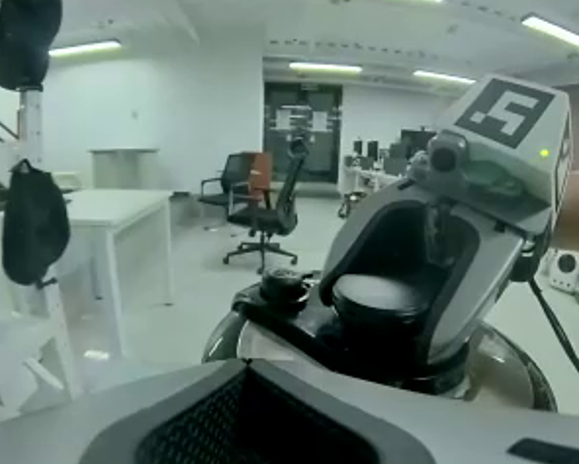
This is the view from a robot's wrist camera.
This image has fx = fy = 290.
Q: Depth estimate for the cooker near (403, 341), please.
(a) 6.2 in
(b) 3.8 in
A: a
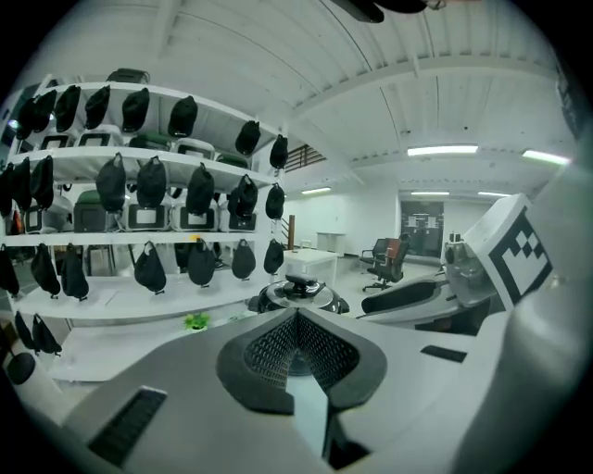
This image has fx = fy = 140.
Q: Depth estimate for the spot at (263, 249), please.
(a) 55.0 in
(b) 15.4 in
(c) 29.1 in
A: a
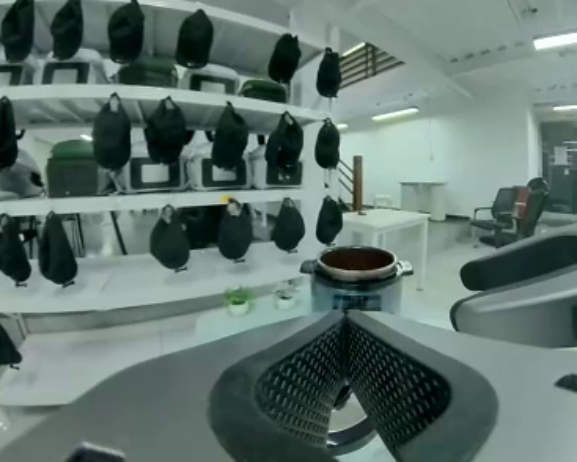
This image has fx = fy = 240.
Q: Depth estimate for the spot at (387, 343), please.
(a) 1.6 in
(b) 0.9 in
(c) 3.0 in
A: c
